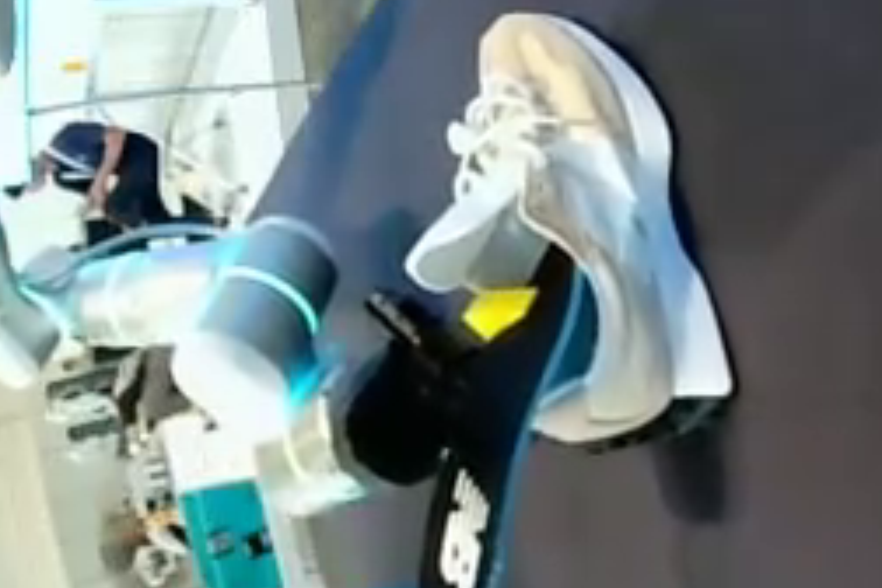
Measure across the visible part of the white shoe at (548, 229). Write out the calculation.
Physical size ≈ 15.4 cm
Edges: (407, 265), (671, 198)
Size in pixels = √((671 - 407)² + (265 - 198)²) = 272 px
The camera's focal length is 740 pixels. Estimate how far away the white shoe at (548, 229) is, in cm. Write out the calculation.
Depth = focal length · physical size / size in pixels = 740 · 15.4 / 272 = 41.9 cm
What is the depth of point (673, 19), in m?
0.391
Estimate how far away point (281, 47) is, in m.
2.819
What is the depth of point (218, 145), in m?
3.613
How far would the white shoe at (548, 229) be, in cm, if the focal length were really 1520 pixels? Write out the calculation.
Depth = focal length · physical size / size in pixels = 1520 · 15.4 / 272 = 86.1 cm
